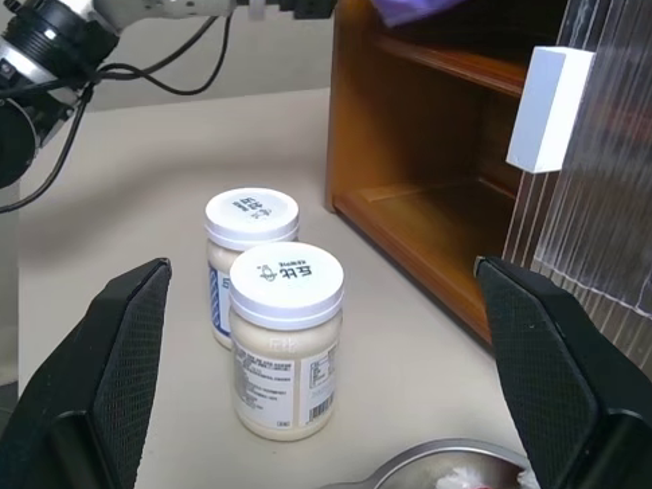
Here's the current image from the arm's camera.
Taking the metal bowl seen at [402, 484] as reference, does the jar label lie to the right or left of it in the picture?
left
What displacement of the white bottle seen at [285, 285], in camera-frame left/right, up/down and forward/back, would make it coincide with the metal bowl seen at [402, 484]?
right by 4.7 cm, down by 7.8 cm, back by 2.3 cm
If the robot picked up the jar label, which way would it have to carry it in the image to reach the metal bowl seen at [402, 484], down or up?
down
